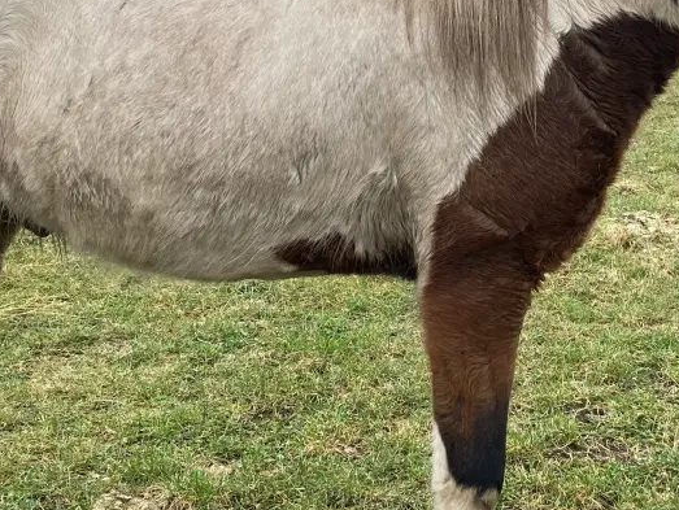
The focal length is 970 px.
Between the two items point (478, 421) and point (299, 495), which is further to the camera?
point (299, 495)

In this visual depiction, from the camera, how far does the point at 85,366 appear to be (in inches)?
168

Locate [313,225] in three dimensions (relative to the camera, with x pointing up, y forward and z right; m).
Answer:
(0.08, 2.38, -0.06)

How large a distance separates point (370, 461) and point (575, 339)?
4.10 ft

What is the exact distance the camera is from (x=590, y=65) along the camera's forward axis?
2197mm

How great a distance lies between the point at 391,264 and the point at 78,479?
1.64m

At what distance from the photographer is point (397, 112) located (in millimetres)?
2255

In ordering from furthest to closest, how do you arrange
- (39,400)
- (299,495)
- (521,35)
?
(39,400)
(299,495)
(521,35)

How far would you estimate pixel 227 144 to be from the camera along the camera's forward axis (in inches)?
91.1

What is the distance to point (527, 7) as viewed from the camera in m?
2.18

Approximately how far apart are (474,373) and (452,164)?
50 cm

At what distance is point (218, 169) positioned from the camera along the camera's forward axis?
233 centimetres

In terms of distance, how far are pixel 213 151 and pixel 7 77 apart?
579 mm

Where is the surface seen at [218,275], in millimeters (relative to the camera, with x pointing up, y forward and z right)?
(-49, 2542, -305)

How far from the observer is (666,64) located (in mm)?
2242

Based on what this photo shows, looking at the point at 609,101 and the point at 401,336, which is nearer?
the point at 609,101

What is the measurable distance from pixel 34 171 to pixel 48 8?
414mm

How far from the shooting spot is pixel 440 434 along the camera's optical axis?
2396 millimetres

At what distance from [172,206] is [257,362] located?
1.95m

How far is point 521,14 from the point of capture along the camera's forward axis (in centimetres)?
218

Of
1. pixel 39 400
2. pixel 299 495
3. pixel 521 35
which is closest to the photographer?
pixel 521 35

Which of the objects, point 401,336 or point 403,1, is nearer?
point 403,1

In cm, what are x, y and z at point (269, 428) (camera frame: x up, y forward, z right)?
(-65, 374, -25)
